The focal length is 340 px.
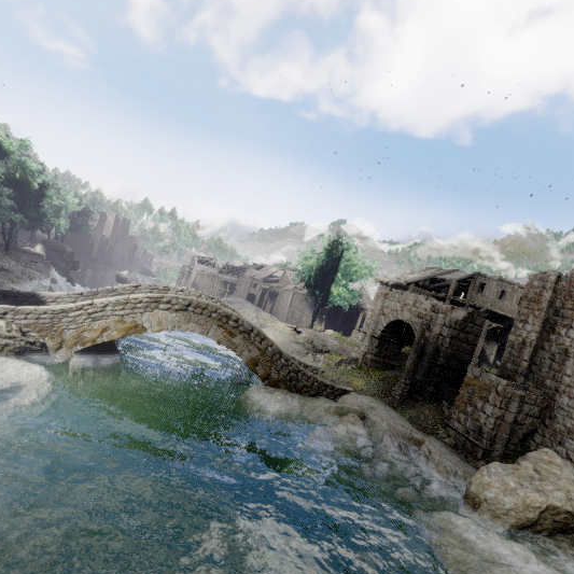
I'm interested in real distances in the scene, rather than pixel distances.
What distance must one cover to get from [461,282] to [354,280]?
38.0ft

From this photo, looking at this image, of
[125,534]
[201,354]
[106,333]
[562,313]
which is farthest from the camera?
[201,354]

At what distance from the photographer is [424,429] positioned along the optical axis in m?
18.0

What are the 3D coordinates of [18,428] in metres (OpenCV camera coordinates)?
(-8.48, 4.48, 10.37)

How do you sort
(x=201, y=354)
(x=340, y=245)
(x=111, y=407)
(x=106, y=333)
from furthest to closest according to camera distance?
(x=340, y=245) > (x=201, y=354) > (x=106, y=333) > (x=111, y=407)

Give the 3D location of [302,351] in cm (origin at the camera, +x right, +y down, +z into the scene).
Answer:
(122, 554, 2915)

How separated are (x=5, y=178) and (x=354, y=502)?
43.8m

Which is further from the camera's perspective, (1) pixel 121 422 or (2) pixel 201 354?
(2) pixel 201 354

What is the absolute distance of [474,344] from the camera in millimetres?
22219

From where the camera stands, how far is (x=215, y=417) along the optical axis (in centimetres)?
1587

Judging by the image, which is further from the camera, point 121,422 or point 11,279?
point 11,279

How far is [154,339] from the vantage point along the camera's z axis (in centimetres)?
2662

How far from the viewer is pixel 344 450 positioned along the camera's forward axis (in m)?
14.7

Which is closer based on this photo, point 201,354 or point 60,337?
point 60,337

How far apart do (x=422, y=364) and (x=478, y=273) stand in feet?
54.3

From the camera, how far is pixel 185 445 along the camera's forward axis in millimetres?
12863

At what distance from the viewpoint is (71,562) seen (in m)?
7.03

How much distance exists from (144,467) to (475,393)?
48.0 ft

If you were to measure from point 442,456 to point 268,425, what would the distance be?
300 inches

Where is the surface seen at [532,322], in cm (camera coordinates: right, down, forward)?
(1197, 179, 1744)

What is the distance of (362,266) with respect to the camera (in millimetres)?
42967

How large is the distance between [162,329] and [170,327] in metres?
0.39

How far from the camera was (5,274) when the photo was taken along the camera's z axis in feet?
88.7
